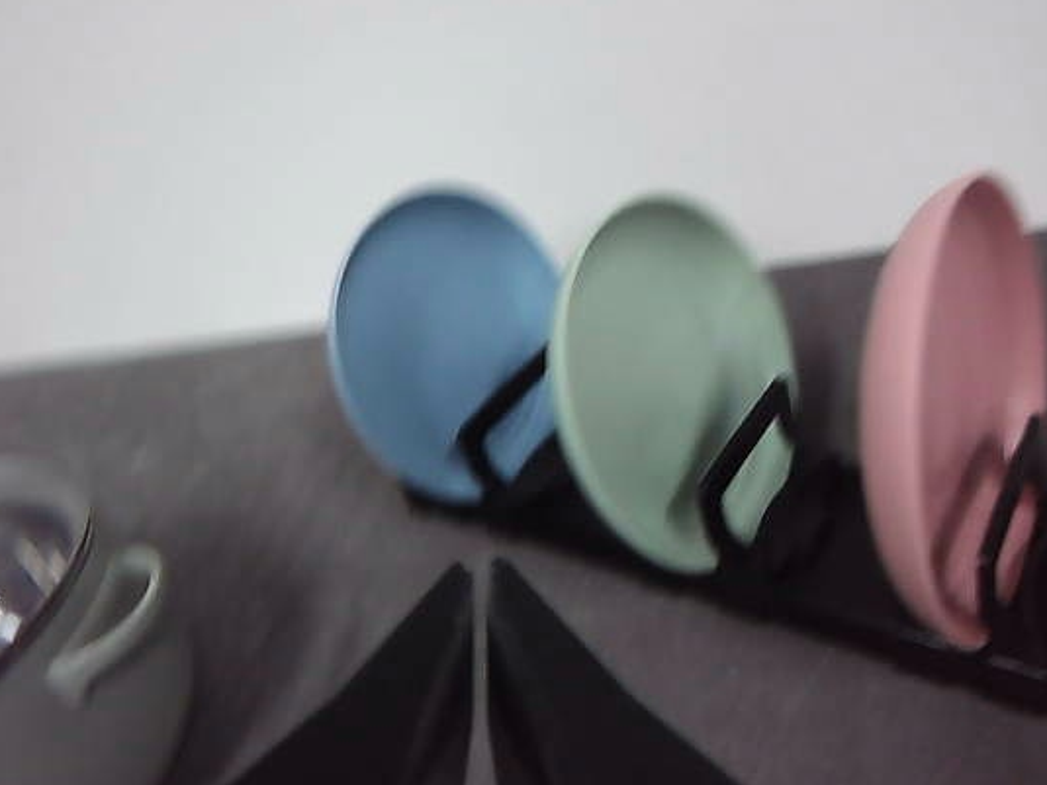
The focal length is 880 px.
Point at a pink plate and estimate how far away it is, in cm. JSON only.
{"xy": [950, 404], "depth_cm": 41.7}
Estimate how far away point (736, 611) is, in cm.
45.7
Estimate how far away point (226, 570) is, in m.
0.598
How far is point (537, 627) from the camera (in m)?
0.104
